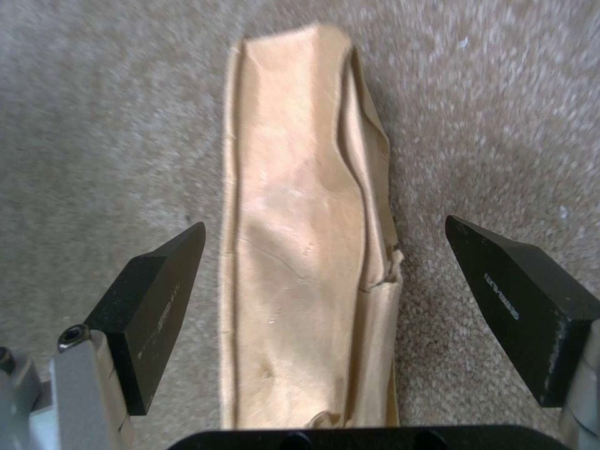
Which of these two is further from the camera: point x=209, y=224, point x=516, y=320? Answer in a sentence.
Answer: The farther one is point x=209, y=224.
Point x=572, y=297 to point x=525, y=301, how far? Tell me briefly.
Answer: approx 1.0 cm
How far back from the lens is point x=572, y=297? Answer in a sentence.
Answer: Its depth is about 7.6 cm.
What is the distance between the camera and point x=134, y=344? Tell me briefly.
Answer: 7.7 cm.
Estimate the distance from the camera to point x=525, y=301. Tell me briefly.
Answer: Estimated at 8.4 cm.
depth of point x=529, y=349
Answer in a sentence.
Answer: That's 8.2 cm.
